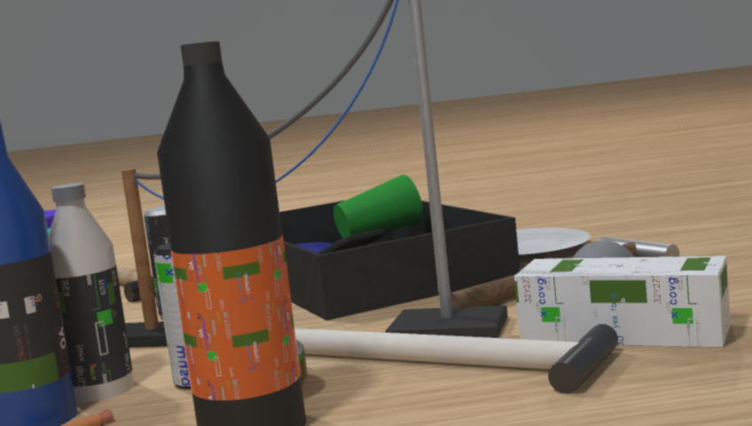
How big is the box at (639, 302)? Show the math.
Physical size: about 19.2 cm
Edges: (516, 302), (729, 302)
Size in the image = 729 - 516 = 213 px
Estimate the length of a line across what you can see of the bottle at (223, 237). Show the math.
Physical size: about 8.5 cm
Edges: (170, 244), (281, 230)
Size in the image = sqrt((281 - 170)^2 + (244 - 230)^2) = 112 px
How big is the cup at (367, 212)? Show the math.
Physical size: about 12.1 cm
Edges: (336, 223), (420, 195)
Size in the image = sqrt((420 - 336)^2 + (223 - 195)^2) = 89 px
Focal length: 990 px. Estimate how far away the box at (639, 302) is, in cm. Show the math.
Distance = focal length * physical size / size in the image = 990 * 19.2 / 213 = 89.2 cm
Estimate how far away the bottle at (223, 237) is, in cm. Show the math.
Distance = focal length * physical size / size in the image = 990 * 8.5 / 112 = 75.1 cm
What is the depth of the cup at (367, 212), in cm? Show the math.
Distance = focal length * physical size / size in the image = 990 * 12.1 / 89 = 134.6 cm
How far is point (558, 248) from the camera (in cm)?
134.7
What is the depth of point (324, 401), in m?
0.85
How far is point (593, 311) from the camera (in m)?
0.92
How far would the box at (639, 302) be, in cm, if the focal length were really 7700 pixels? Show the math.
Distance = focal length * physical size / size in the image = 7700 * 19.2 / 213 = 694.1 cm
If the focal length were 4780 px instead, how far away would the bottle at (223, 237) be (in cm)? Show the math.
Distance = focal length * physical size / size in the image = 4780 * 8.5 / 112 = 362.8 cm
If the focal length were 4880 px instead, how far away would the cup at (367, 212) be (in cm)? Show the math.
Distance = focal length * physical size / size in the image = 4880 * 12.1 / 89 = 663.5 cm
